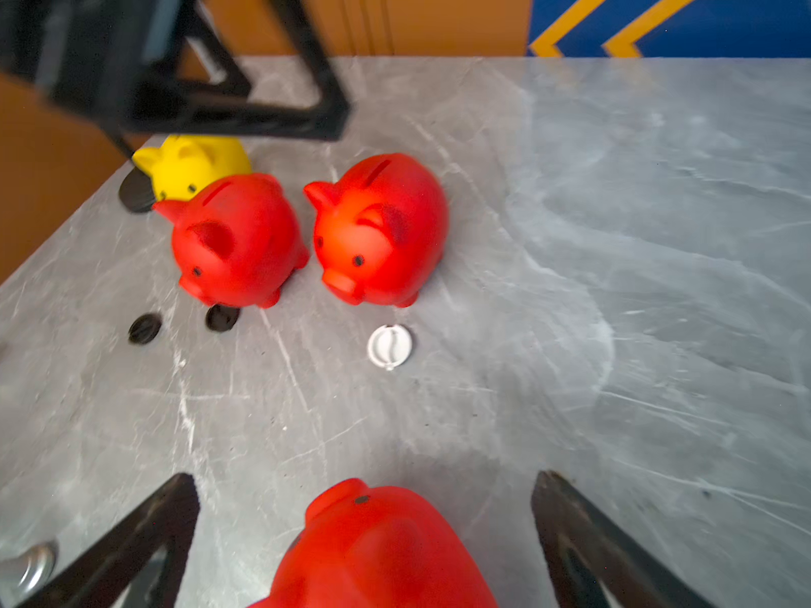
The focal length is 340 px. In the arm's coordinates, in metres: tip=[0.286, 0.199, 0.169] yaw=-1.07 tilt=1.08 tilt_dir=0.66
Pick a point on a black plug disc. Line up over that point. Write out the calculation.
Black plug disc: at (221, 321)
Where the gripper would land: (408, 510)
Gap right in the picture ~ -0.195 m
Gap up in the picture ~ 0.162 m
Picture right, in the arm's axes = (cos(yaw), sin(yaw)) = (cos(-1.07), sin(-1.07)) = (0.480, -0.877)
Picture up, in the arm's axes = (-sin(yaw), cos(yaw)) = (0.877, 0.480)
Move = gap right * picture right + gap up * picture up = -0.195 * (0.480, -0.877) + 0.162 * (0.877, 0.480) = (0.048, 0.249) m
Goal = tip + move = (0.286, 0.199) + (0.048, 0.249) = (0.334, 0.448) m
Distance to move = sqrt(0.048**2 + 0.249**2) = 0.254 m
Already lined up (within 0.02 m)? 0.254 >= 0.02, so no
